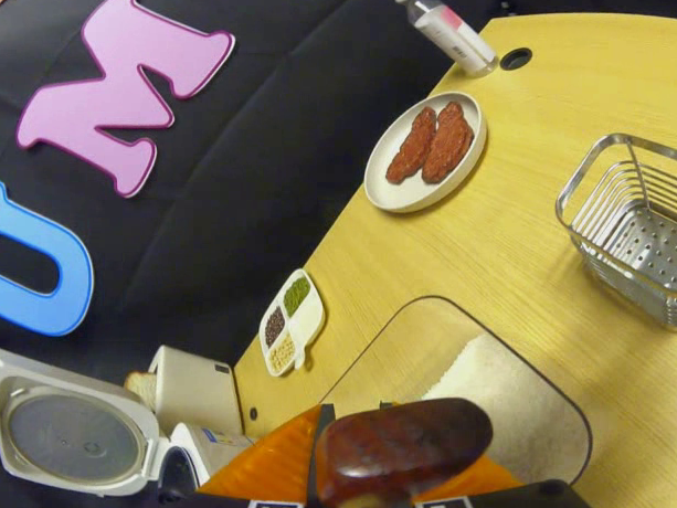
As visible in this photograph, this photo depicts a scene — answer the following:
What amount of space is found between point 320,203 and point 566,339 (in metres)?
0.547

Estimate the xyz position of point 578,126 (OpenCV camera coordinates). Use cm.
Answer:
(23.8, -14.6, 27.4)

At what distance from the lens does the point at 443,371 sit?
0.292 m

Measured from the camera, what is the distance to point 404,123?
0.517 m

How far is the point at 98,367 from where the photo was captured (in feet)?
1.998

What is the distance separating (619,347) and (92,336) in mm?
839

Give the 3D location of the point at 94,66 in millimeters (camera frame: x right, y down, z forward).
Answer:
(-439, -373, 429)

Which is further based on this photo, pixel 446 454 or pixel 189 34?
pixel 189 34

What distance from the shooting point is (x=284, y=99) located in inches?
22.86

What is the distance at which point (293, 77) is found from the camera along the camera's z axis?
567mm

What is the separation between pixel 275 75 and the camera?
1.821ft

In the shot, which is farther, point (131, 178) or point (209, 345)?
point (209, 345)

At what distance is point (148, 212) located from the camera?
1.919 ft

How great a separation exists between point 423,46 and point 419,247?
1.741 ft

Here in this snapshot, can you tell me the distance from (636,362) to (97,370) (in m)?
0.879

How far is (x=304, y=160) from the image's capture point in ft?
2.111

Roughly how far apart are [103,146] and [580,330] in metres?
0.722

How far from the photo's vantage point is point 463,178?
37.5 centimetres

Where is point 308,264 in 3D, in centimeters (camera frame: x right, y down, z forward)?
(-5.2, 2.1, 61.6)

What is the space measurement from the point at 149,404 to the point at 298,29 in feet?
2.524

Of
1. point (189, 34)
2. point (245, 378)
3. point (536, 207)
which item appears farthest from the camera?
point (245, 378)

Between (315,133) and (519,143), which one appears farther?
(315,133)

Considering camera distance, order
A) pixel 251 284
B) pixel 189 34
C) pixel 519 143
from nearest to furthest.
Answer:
pixel 519 143 → pixel 189 34 → pixel 251 284
